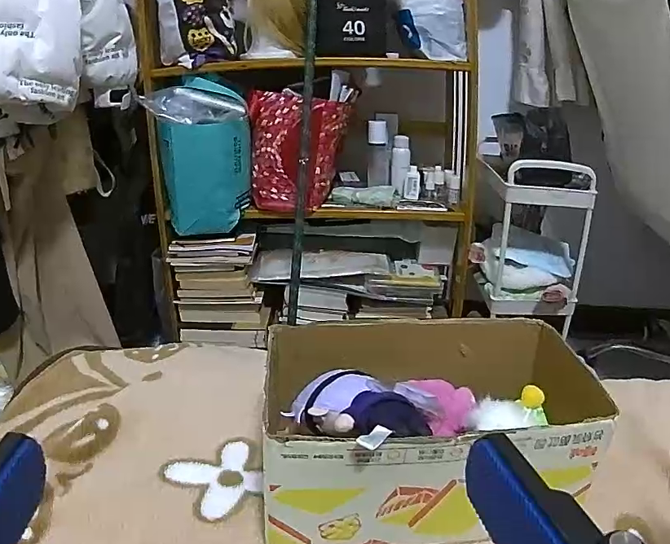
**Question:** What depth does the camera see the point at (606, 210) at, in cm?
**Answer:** 131.9 cm

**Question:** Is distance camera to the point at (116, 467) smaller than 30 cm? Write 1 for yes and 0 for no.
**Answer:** 0

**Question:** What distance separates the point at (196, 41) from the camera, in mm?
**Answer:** 941 mm

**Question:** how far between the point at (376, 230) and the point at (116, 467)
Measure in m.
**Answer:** 0.871 m

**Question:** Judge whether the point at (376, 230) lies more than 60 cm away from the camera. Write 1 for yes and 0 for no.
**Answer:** 1

